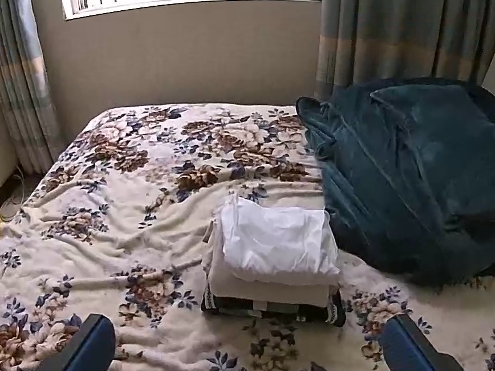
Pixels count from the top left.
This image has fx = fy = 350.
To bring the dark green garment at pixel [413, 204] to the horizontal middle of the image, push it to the left.
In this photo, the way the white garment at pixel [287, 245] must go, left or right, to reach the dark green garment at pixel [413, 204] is right.
